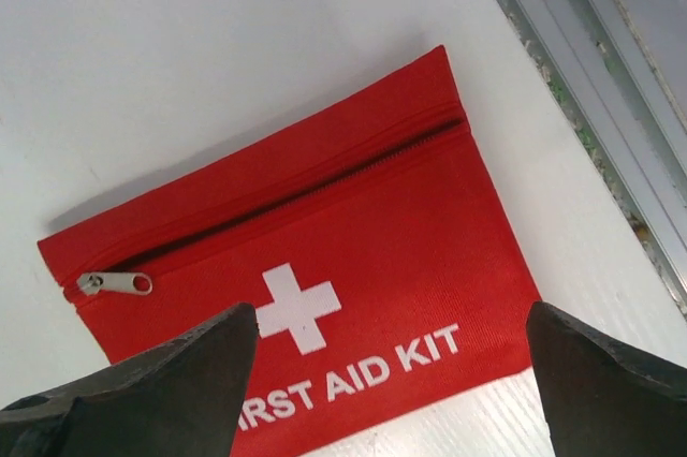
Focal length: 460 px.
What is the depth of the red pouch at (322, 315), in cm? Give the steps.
True span ≈ 12.7 cm
Endpoints: (242, 150), (375, 423)
Span in the image = √((375 - 242)² + (423 - 150)²) = 304 px
Depth = focal length · true span / span in the image = 460 · 12.7 / 304 = 19.2 cm
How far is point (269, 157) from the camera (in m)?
0.18
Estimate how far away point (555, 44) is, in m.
0.20
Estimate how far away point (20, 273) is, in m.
0.21
